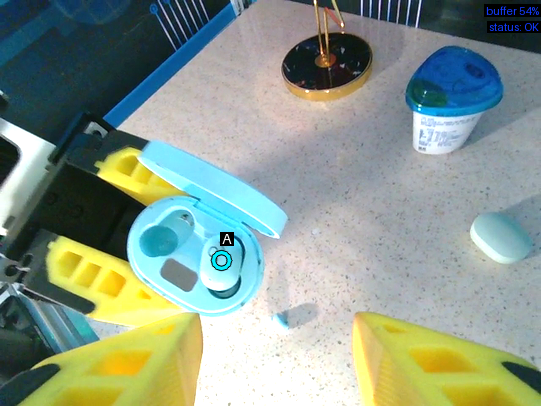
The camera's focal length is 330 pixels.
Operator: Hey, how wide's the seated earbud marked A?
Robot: 0.6 inches
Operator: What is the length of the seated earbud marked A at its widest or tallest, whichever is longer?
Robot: 1.0 inches
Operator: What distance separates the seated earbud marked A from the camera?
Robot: 4.8 inches
